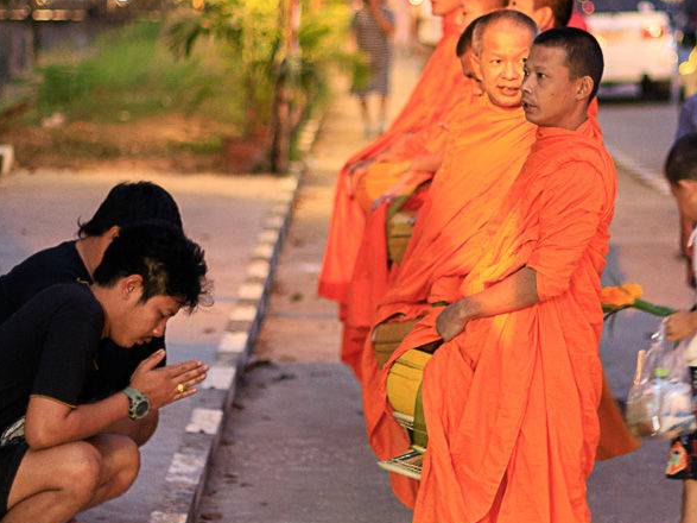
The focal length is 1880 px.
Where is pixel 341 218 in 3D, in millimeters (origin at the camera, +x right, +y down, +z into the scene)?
(-27, -167, 7265)

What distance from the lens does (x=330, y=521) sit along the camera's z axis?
6496mm

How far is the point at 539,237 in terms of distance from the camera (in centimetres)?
457

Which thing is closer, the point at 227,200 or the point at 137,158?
the point at 227,200

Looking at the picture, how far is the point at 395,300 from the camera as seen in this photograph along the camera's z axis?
18.0ft

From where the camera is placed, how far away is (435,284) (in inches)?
206

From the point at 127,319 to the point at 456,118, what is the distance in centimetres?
168

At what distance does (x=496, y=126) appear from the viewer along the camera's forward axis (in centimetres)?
539

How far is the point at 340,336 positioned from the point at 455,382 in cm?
537

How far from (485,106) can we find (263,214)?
26.4 ft

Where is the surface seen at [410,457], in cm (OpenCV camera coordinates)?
(17, 53, 515)

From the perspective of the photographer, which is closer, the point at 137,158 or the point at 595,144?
the point at 595,144

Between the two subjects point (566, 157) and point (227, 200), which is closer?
point (566, 157)

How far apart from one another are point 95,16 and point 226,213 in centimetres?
4685

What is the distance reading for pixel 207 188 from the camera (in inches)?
594

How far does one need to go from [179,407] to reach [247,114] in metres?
9.92

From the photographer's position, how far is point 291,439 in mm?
7753

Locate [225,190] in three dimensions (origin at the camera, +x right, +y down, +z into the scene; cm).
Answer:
(-97, -56, 1497)

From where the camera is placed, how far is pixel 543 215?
457 centimetres

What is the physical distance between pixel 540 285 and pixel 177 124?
53.1ft

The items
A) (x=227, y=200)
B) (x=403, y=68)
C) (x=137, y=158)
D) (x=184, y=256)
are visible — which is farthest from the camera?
(x=403, y=68)

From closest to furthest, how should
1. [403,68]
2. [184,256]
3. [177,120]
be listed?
[184,256] < [177,120] < [403,68]

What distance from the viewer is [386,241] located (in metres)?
6.83
